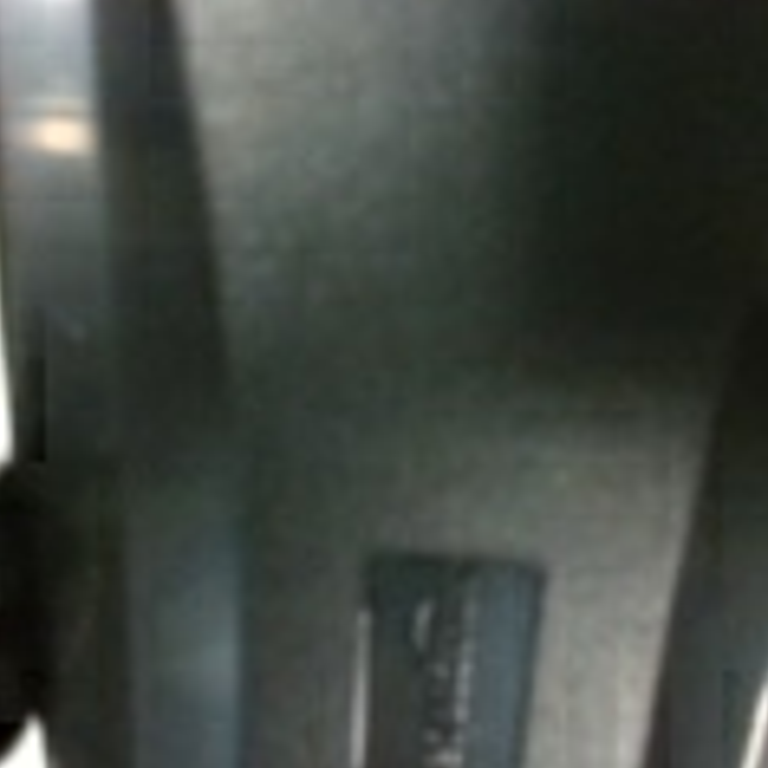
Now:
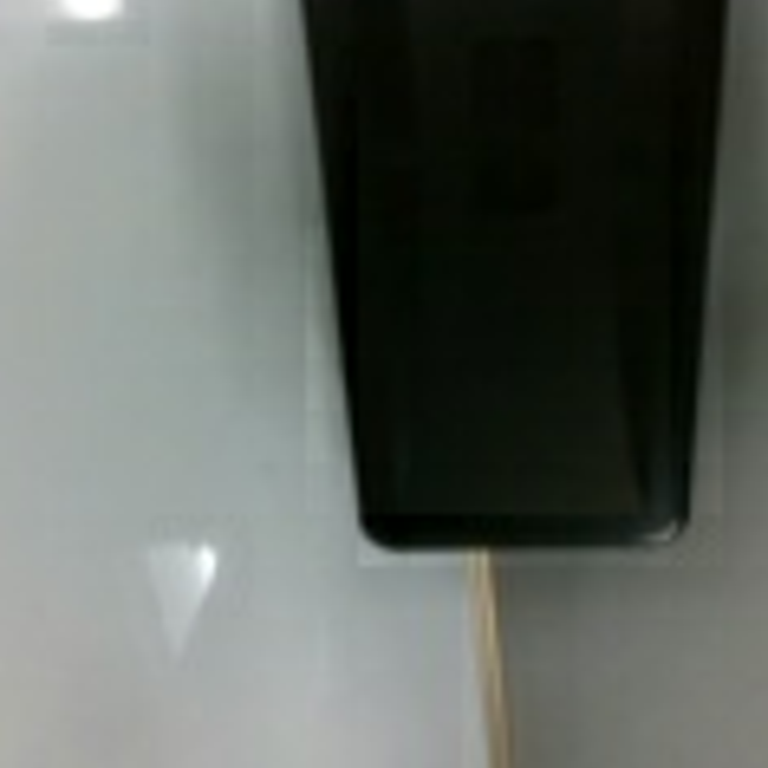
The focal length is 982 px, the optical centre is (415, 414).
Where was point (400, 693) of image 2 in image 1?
out of view
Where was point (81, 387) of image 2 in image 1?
out of view
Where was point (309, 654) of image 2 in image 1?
out of view
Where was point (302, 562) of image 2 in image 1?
out of view
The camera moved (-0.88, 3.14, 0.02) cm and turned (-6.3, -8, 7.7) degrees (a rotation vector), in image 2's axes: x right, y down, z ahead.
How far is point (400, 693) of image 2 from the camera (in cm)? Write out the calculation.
Same point in image 1: out of view, so can't triangulate
Depth ≈ 20.1 cm
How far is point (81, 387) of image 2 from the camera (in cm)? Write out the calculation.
Same point in image 1: out of view, so can't triangulate
Depth ≈ 17.6 cm
